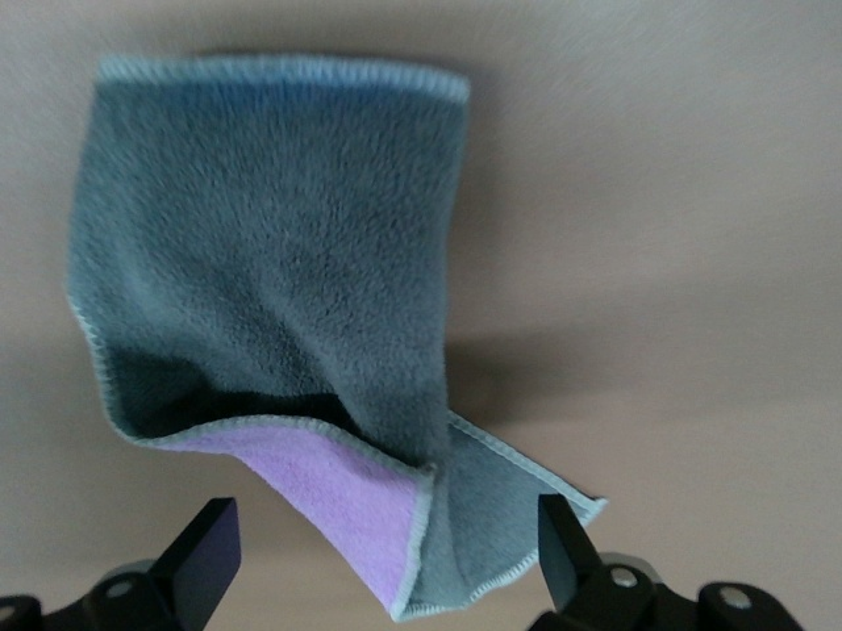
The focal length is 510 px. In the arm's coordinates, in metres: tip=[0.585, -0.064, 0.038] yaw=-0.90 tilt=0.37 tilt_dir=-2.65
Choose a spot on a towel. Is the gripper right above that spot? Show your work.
Towel: at (261, 209)
Where the gripper would land: (392, 487)
Offset right in the image ≈ -0.040 m
Offset up in the image ≈ 0.087 m
Image right, in the arm's axes = (cos(yaw), sin(yaw)) = (cos(-0.90), sin(-0.90)) = (0.622, -0.783)
Image up, in the arm's axes = (-sin(yaw), cos(yaw)) = (0.783, 0.622)
Move = offset right × image right + offset up × image up = -0.040 × (0.622, -0.783) + 0.087 × (0.783, 0.622) = (0.043, 0.085) m
Goal = tip + move = (0.585, -0.064) + (0.043, 0.085) = (0.628, 0.021) m
Length of the move = √(0.043² + 0.085²) = 0.095 m
Lined up (within 0.02 m)? 0.095 ≥ 0.02, so no
